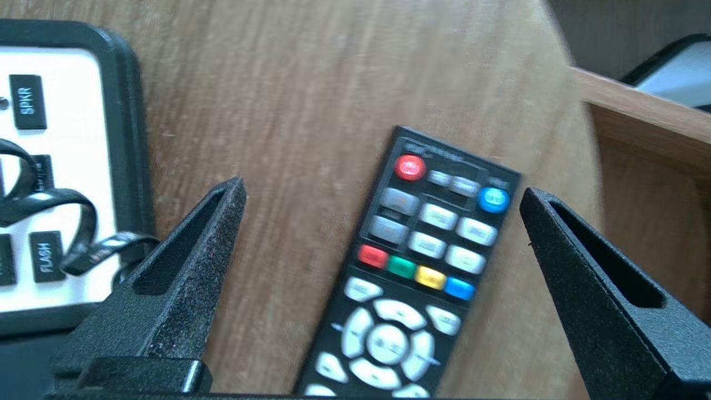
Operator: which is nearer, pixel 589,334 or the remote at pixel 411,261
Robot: pixel 589,334
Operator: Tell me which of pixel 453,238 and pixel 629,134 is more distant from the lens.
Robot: pixel 629,134
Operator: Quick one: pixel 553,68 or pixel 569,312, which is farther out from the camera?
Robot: pixel 553,68
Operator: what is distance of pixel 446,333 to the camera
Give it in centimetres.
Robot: 13.8
